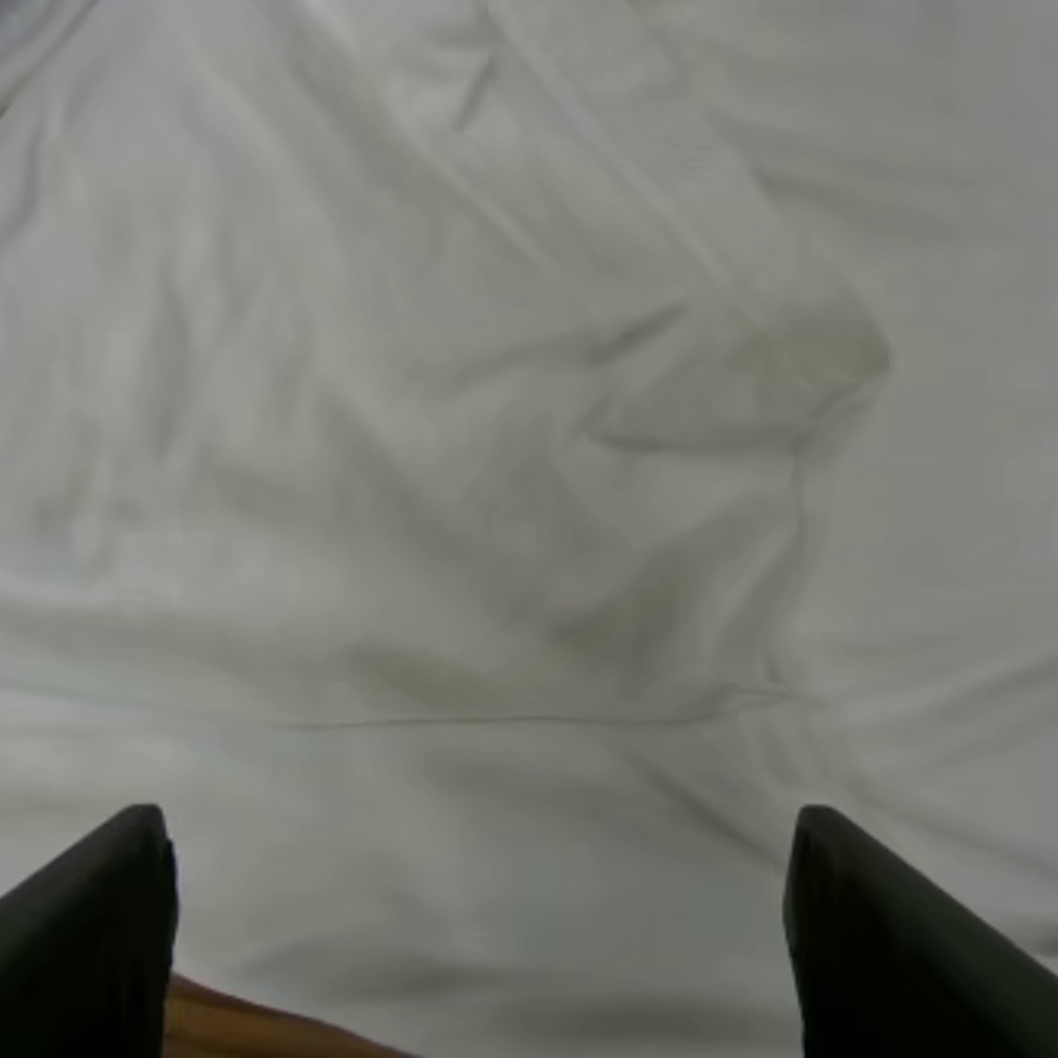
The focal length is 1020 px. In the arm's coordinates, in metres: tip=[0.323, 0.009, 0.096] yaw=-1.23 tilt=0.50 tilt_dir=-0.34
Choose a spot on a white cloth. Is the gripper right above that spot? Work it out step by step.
White cloth: at (283, 480)
Where the gripper would land: (301, 628)
Error right in the image ≈ -0.004 m
Error up in the image ≈ 0.029 m
Image right, in the arm's axes = (cos(yaw), sin(yaw)) = (cos(-1.23), sin(-1.23)) = (0.334, -0.942)
Image up, in the arm's axes = (-sin(yaw), cos(yaw)) = (0.942, 0.334)
Move = error right * image right + error up * image up = -0.004 * (0.334, -0.942) + 0.029 * (0.942, 0.334) = (0.026, 0.013) m
Goal = tip + move = (0.323, 0.009) + (0.026, 0.013) = (0.349, 0.022) m
Distance to move = sqrt(0.026^2 + 0.013^2) = 0.029 m
Lined up (within 0.02 m)? 0.029 >= 0.02, so no
